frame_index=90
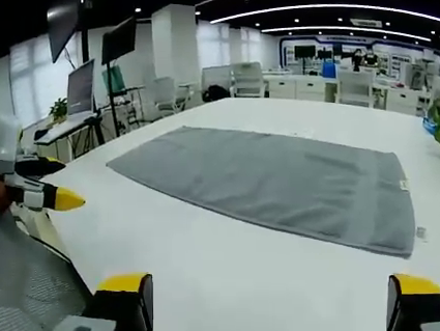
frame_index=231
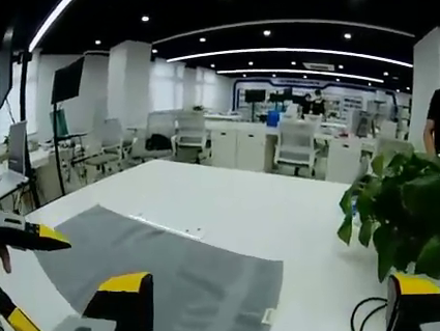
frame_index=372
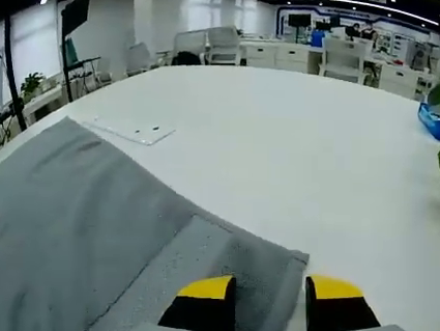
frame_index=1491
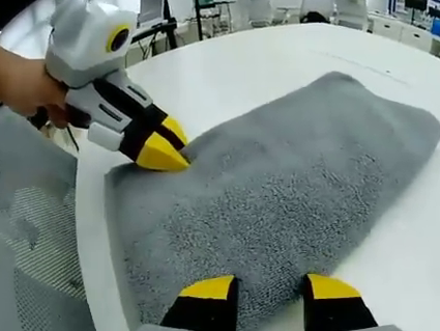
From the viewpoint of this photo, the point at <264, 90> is 327 millimetres away.
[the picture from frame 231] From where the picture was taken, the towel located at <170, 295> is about 366 millimetres away.
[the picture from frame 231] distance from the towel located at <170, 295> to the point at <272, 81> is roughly 6173 millimetres
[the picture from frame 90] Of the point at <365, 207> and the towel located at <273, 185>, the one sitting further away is the towel located at <273, 185>.
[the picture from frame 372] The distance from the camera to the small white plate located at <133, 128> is 364 millimetres.
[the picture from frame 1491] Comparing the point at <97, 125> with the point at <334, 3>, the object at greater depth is the point at <334, 3>.
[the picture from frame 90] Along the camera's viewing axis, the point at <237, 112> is 924 millimetres out.
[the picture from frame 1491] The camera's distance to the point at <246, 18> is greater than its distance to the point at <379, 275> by 2950 millimetres.
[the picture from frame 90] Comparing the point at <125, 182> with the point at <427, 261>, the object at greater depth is the point at <125, 182>.
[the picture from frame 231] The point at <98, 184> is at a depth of 981 millimetres.
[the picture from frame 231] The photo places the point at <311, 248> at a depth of 486 millimetres.
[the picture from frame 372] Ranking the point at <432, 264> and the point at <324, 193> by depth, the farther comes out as the point at <324, 193>.
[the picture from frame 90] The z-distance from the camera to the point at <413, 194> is 264 millimetres.
